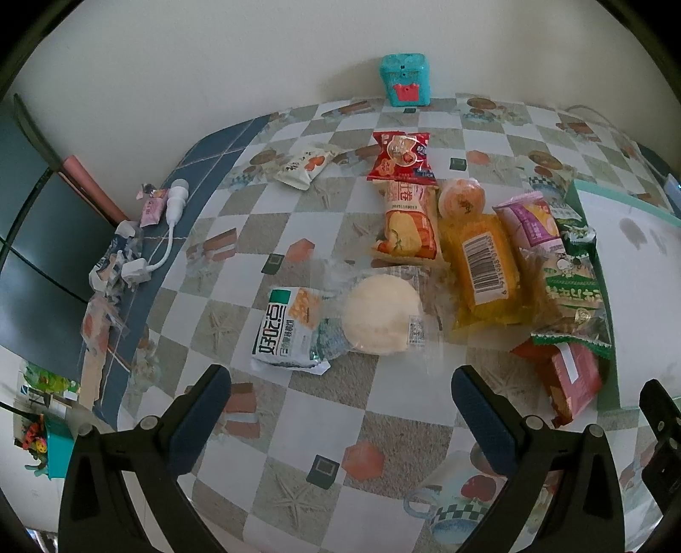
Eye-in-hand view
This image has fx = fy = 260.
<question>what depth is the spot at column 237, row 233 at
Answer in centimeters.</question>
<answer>30.7 centimeters</answer>
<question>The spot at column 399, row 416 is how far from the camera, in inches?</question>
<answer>6.6 inches</answer>
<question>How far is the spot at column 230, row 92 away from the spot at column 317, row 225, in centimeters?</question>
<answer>49.7 centimeters</answer>
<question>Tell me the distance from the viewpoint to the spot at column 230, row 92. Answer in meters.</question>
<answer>0.445 meters</answer>
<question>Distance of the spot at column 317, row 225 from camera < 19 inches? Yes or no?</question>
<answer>yes</answer>
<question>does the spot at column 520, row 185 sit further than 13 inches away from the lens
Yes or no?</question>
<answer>no</answer>
